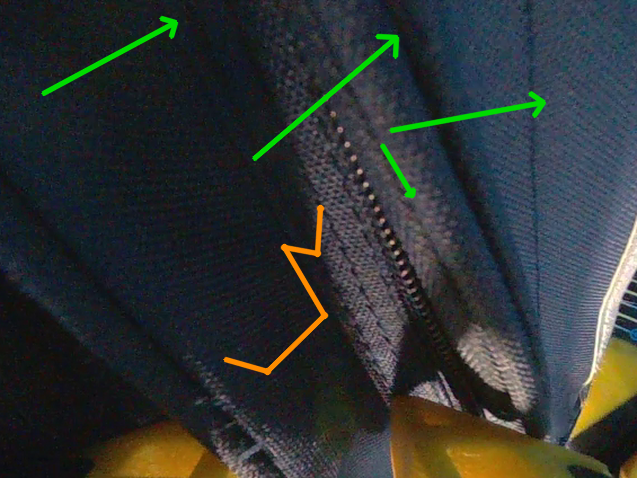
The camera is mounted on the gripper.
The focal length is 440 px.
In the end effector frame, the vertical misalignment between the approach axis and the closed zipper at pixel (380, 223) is 4.8 cm up.
